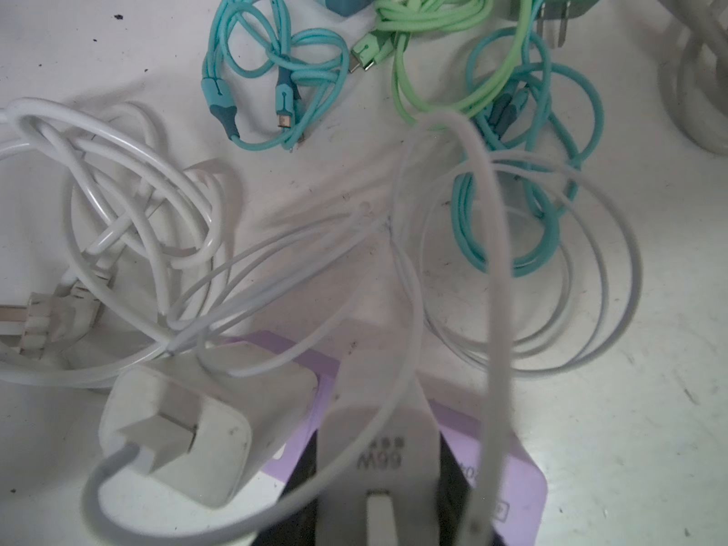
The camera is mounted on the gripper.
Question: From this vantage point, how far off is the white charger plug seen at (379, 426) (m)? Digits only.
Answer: 0.070

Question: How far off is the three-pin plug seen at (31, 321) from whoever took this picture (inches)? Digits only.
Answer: 6.7

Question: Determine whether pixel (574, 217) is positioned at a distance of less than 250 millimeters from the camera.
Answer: Yes

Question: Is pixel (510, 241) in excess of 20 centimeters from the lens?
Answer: No

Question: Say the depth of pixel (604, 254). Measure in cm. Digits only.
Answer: 15.4

